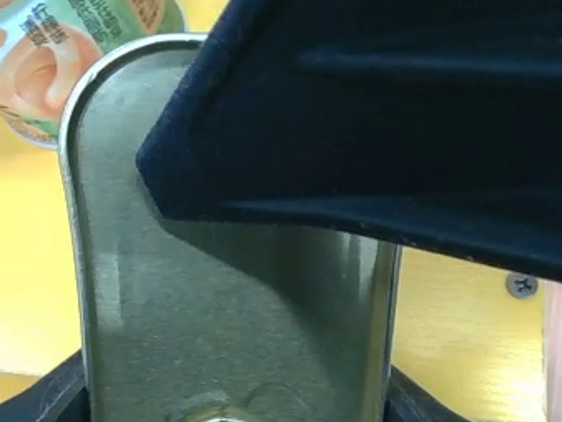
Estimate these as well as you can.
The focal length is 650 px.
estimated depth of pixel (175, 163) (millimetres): 85
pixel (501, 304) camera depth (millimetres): 170
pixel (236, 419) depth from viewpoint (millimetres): 109
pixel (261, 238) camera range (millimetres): 105
